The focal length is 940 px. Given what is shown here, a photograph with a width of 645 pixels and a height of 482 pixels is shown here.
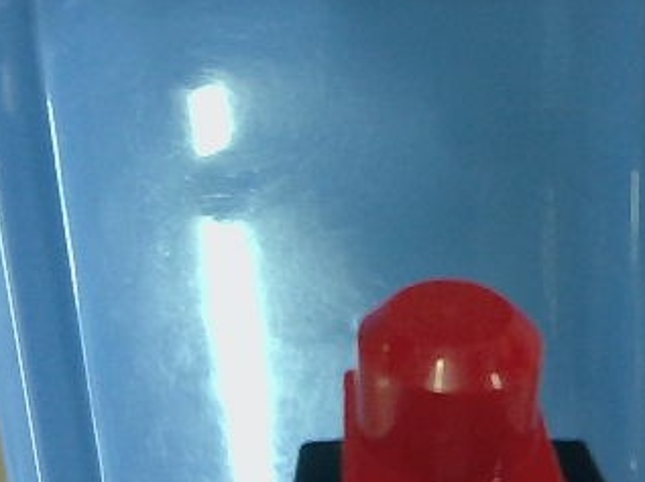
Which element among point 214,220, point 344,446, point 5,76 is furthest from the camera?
point 214,220

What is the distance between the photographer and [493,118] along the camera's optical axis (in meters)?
0.340

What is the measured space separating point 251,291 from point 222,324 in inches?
0.68

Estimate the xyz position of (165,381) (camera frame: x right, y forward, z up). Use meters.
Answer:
(-0.060, 0.375, -0.054)

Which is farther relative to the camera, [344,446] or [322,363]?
[322,363]

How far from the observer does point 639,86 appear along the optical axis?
33.4cm

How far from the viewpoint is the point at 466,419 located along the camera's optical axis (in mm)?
135

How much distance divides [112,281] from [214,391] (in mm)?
58

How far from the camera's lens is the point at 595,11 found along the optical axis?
326 millimetres

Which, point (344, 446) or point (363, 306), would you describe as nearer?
point (344, 446)

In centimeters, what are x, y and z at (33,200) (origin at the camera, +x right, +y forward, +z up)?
(-10.3, 34.3, 1.5)

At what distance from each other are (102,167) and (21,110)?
0.116ft

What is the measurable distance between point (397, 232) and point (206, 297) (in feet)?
0.252

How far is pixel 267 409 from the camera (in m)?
0.378

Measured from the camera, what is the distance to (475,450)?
136mm

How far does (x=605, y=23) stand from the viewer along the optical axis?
1.074 feet

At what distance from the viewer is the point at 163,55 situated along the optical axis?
335 mm

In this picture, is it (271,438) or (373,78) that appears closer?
(373,78)

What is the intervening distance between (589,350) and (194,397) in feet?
0.508

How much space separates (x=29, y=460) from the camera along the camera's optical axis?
1.168ft

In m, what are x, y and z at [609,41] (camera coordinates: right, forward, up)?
(0.103, 0.330, 0.071)

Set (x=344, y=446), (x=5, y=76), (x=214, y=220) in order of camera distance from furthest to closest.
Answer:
(x=214, y=220)
(x=5, y=76)
(x=344, y=446)

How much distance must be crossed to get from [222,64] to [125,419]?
14.6 centimetres
